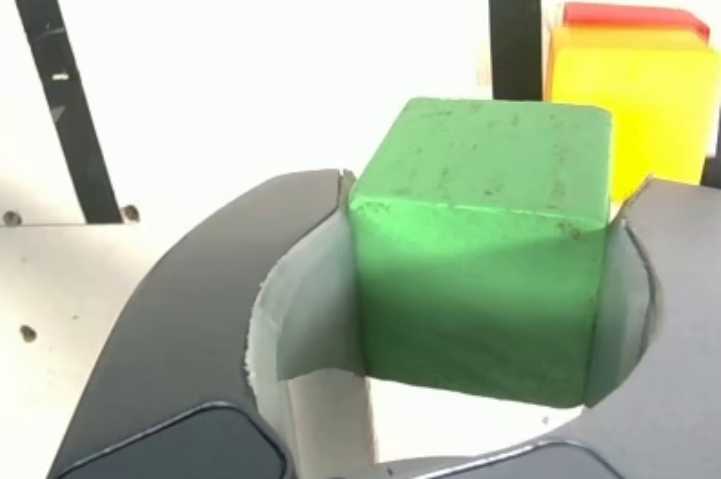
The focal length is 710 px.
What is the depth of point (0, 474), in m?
0.429
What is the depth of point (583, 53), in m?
0.173
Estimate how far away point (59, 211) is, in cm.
33.1
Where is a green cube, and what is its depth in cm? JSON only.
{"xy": [444, 258], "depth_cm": 10.4}
